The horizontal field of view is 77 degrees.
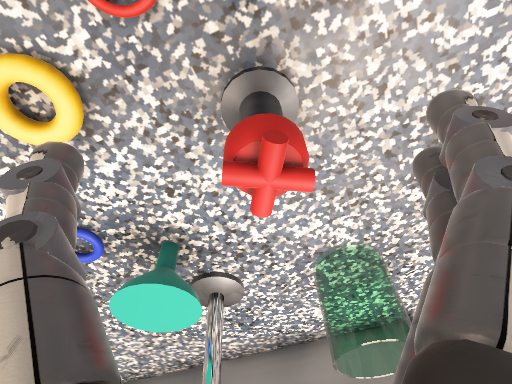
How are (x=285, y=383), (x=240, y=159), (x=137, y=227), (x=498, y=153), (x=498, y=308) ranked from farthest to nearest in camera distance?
1. (x=285, y=383)
2. (x=137, y=227)
3. (x=240, y=159)
4. (x=498, y=153)
5. (x=498, y=308)

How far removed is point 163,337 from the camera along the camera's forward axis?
41.6 centimetres

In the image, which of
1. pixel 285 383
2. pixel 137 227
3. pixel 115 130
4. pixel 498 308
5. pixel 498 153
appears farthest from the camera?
pixel 285 383

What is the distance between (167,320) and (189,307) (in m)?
0.028

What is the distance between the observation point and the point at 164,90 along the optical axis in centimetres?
20.8

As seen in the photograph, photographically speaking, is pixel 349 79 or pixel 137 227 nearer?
pixel 349 79

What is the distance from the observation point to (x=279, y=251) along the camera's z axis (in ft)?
1.036

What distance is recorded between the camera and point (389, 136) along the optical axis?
0.779ft

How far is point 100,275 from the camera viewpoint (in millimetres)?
328

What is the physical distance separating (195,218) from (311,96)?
0.467ft

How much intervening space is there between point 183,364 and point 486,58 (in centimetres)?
49.7

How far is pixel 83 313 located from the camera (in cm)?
6.4

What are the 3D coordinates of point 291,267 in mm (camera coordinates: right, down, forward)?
(37, 78, 333)

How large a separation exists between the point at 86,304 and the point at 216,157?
0.182 m

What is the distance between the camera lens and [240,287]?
341 mm

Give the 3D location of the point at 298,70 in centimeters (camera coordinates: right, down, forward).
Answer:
(2.7, -7.7, 20.3)

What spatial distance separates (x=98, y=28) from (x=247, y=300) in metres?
0.297

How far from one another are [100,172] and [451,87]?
0.846 ft

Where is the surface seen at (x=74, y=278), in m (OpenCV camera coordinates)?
(-0.040, 0.019, 0.072)

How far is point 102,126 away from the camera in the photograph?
8.76 inches

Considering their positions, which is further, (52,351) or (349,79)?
(349,79)

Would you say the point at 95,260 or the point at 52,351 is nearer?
the point at 52,351

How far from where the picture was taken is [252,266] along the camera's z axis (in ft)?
1.080
